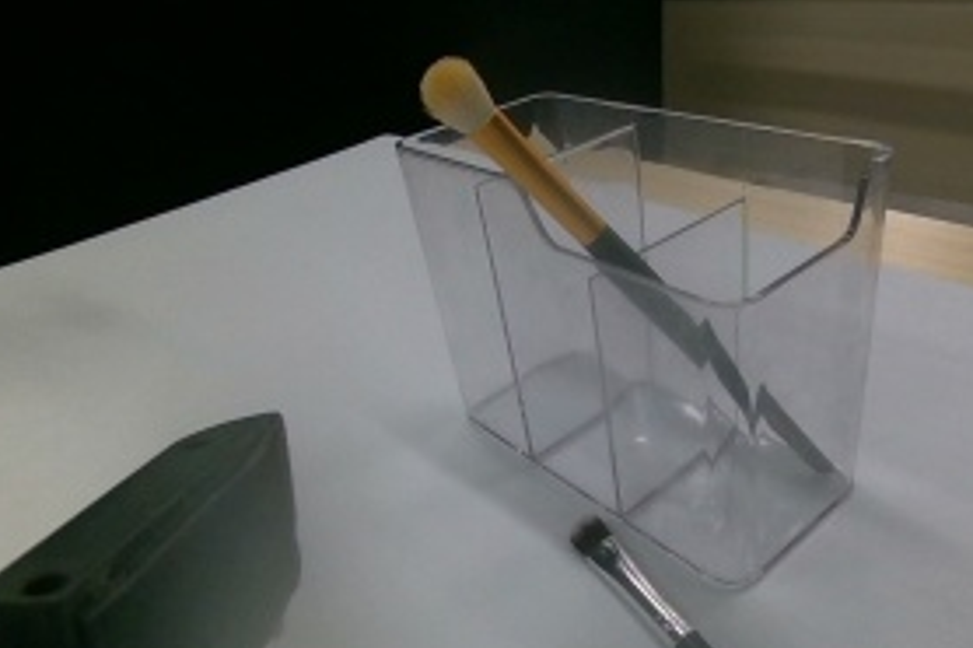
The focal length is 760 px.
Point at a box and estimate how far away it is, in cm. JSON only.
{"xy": [663, 373], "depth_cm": 17.2}
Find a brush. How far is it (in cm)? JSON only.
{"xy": [453, 89], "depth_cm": 14.7}
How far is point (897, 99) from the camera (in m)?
1.372
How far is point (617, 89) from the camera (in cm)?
127.2
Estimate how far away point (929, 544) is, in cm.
20.1
